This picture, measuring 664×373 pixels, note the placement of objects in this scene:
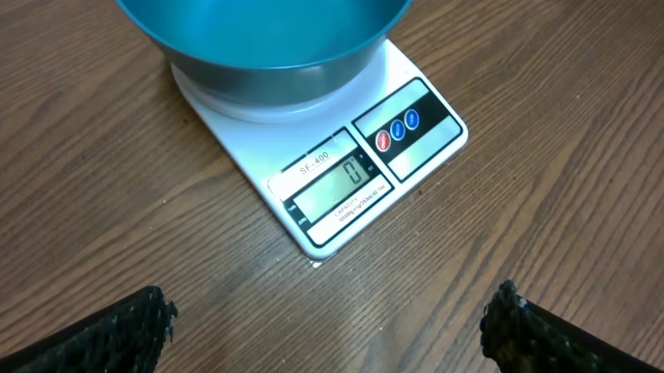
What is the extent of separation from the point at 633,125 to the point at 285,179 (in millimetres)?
298

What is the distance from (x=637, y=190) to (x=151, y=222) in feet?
1.198

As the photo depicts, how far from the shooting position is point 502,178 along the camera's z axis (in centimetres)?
25.7

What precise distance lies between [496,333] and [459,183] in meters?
0.170

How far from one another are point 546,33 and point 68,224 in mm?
418

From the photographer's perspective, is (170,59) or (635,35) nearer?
(170,59)

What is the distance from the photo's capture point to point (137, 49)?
0.876 feet

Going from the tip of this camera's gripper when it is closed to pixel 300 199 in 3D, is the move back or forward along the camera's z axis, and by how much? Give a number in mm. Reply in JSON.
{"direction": "forward", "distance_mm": 124}

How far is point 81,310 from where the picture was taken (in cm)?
20.3

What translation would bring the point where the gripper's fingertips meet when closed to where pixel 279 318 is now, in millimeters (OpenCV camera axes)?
(-33, 49, 116)

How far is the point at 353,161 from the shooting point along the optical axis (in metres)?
0.231

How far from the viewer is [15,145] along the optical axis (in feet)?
0.764

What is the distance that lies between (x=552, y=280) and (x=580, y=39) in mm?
231

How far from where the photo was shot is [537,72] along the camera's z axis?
29.5cm

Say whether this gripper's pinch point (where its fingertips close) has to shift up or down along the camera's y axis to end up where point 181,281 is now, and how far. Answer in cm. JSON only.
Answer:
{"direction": "down", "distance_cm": 2.6}

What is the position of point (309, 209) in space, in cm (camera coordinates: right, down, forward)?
(-1.6, 1.5, 21.8)

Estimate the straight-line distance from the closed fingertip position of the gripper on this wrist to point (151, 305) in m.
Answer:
0.048

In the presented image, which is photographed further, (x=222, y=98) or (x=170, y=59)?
(x=222, y=98)

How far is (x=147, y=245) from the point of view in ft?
0.717

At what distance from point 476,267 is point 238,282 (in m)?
0.162

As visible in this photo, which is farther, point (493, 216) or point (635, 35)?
point (635, 35)

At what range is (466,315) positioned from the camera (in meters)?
0.222

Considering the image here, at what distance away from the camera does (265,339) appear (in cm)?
20.7

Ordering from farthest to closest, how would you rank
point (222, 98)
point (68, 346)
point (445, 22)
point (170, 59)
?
point (445, 22)
point (222, 98)
point (170, 59)
point (68, 346)

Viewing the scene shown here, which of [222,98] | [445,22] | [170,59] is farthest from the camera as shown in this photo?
[445,22]

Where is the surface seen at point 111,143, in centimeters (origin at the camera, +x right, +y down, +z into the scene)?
(-15.9, -3.1, 23.9)

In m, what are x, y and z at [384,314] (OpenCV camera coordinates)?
(0.033, 0.082, 0.218)
